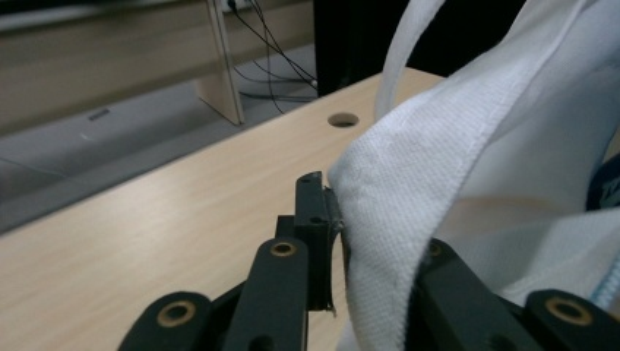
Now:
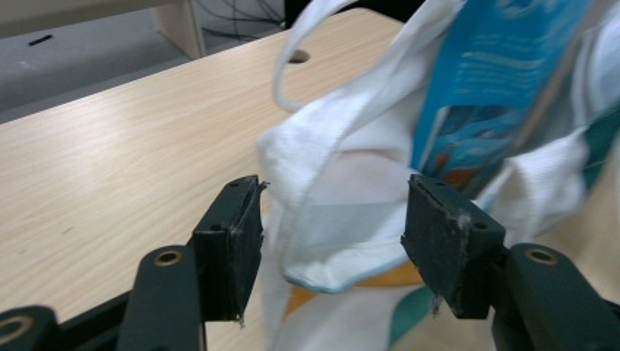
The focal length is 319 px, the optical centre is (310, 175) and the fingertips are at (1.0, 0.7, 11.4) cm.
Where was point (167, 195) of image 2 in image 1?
[231, 280]
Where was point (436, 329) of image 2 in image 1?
out of view
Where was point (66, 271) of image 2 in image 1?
out of view
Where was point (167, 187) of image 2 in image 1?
[230, 271]
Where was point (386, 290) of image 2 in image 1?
out of view
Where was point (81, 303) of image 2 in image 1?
out of view
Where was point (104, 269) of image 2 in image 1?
out of view
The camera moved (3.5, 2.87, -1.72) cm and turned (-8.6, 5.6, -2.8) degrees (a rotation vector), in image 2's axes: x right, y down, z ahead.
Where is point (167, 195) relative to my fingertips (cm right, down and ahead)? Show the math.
Match in image 1: (231, 280)
Lens distortion: small
Corrected for the turn = (231, 280) rotated by (8.6, -5.6, 2.8) degrees = (197, 227)
Parallax in y = 227 − 195 = 32 px
Pixels from centre = 227 − 175 = 52 px
Depth = (focal length × move down − pixels from centre × move ahead) ÷ parallax = (319 × 2.87 − 52 × (-1.72)) ÷ 32 = (915.53 − (-89.44)) ÷ 32 = 1004.97 ÷ 32 = 31.4 cm
Right of the camera = (x − centre x) × depth ÷ focal length = (167 − 310) × 31.4 ÷ 319 = -14.1 cm
Down from the camera = (y − centre y) × depth ÷ focal length = (195 − 175) × 31.4 ÷ 319 = 2.0 cm
From the fingertips = (right, down, depth) − fingertips = (-14.1, 2.0, 31.4) − (1.0, 0.7, 11.4) = (-15.1, 1.3, 20.0) cm
If I closed now, would that point be between the fingertips? no
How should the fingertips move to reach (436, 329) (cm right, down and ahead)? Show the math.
Match in image 1: out of view, so can't triangulate
Estimated depth ≈ 23.1 cm
Right of the camera ≈ 9.2 cm
Down from the camera ≈ 11.3 cm
From the fingertips = (right, down, depth) − fingertips = (9.2, 11.3, 23.1) − (1.0, 0.7, 11.4) = (8.2, 10.6, 11.7) cm
If I closed now, would that point be between the fingertips? no
